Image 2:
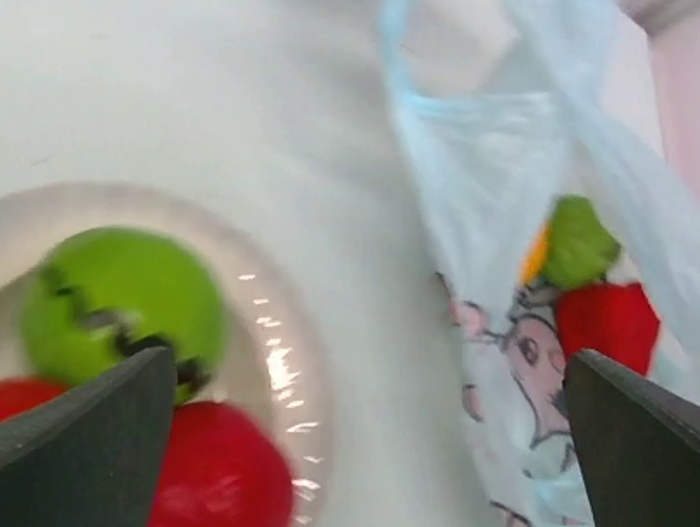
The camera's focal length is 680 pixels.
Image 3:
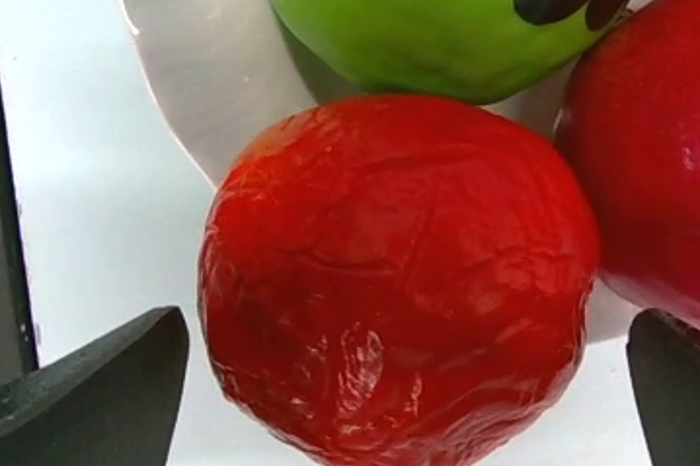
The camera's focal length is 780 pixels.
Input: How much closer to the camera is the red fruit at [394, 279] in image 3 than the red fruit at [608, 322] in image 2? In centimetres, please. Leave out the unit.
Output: 39.9
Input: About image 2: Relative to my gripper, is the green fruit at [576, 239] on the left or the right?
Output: right
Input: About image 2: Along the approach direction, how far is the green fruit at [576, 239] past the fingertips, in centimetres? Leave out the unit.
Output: 27.5
